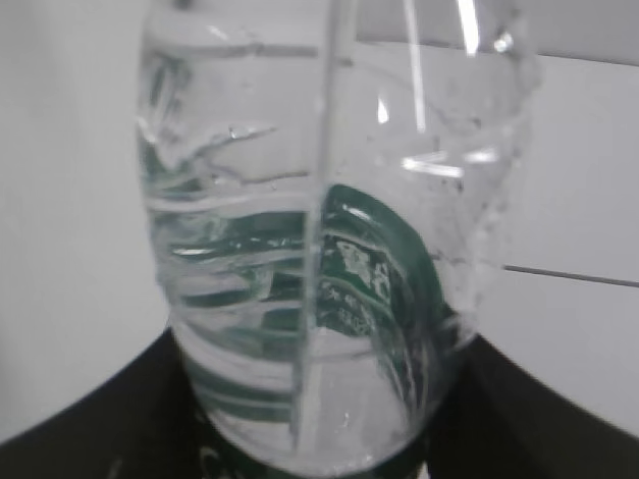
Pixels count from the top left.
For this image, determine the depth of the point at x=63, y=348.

Looks like 27cm.

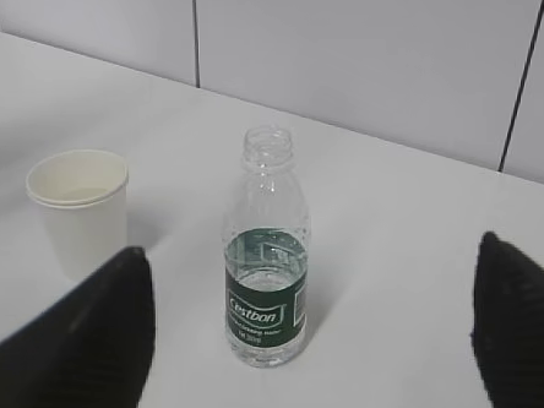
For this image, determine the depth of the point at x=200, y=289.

Looks like 52cm.

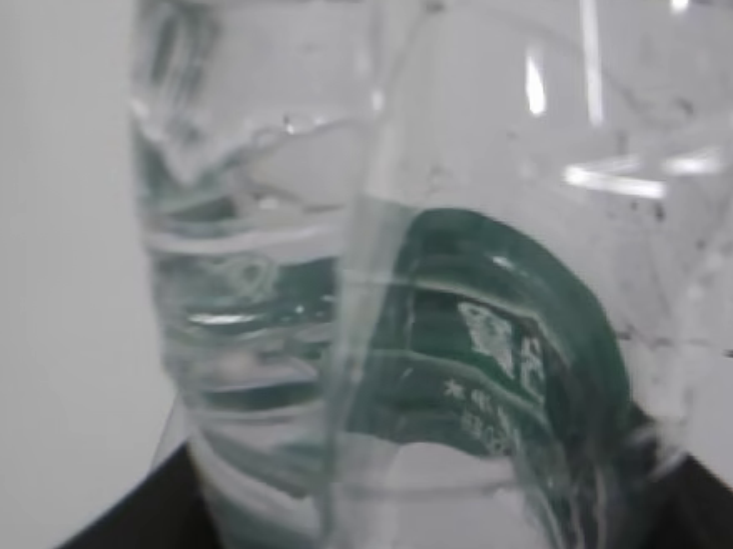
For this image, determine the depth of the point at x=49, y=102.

Looks like 29cm.

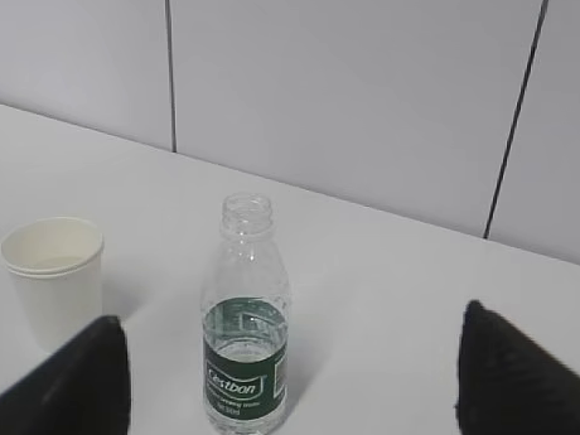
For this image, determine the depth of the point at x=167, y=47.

Looks like 77cm.

